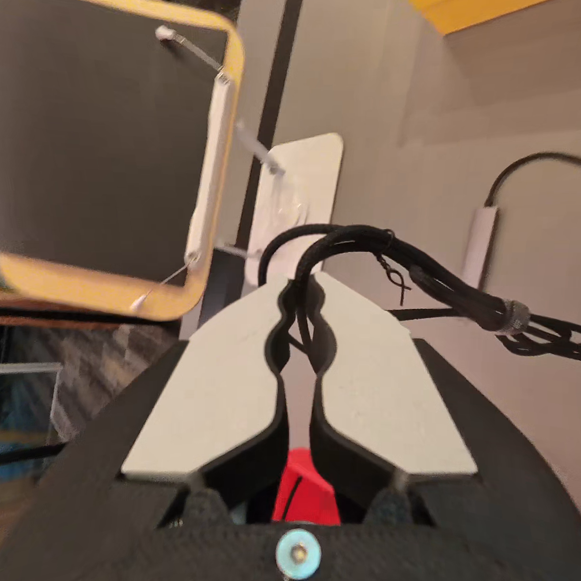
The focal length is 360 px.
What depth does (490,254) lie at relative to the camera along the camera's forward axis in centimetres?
34.3

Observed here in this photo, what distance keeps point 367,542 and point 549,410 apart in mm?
330

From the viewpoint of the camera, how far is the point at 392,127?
1.453ft

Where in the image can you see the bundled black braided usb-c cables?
[451,278]

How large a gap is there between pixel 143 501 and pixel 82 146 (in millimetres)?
452

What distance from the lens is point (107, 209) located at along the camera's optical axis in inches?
16.06

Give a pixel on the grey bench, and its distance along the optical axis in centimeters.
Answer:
(565, 457), 27.9 centimeters

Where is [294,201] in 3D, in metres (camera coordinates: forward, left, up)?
(0.537, -0.008, 0.130)

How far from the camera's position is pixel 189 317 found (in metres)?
0.734

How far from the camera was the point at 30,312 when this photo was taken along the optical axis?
175.7 cm

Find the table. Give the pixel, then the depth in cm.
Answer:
(520, 457), 6.2 cm

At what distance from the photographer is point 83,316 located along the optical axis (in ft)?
6.284

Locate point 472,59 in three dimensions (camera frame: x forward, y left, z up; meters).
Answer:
(0.381, -0.193, 0.241)

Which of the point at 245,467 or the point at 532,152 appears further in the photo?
the point at 532,152

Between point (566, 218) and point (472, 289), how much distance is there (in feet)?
0.775

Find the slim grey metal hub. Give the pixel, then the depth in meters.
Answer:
[478, 246], 0.345 meters

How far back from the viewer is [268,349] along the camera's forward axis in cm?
9.1

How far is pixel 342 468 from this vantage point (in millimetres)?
67

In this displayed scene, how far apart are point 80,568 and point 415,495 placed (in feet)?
0.171

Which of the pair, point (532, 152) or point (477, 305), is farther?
point (532, 152)
